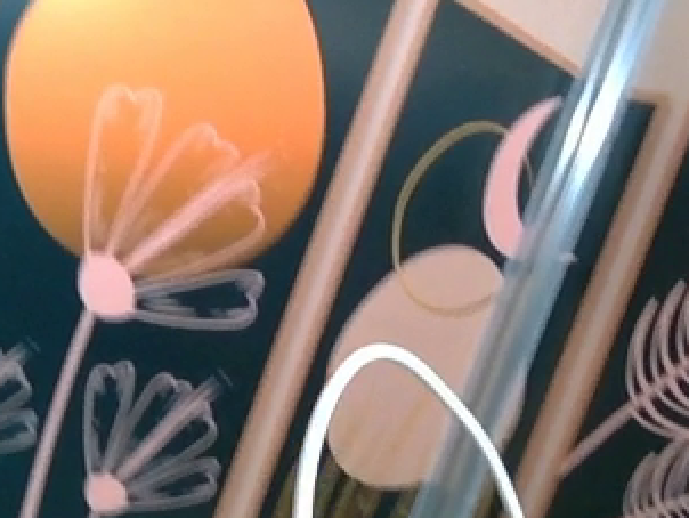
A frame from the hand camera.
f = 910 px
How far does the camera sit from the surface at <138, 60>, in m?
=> 0.625 m
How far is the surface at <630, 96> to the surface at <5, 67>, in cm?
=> 60.2 cm
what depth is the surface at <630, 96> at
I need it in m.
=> 0.911 m
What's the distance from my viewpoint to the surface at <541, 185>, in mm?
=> 926 mm
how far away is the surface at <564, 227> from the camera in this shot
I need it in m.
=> 0.914 m
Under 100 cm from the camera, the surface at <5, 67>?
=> yes
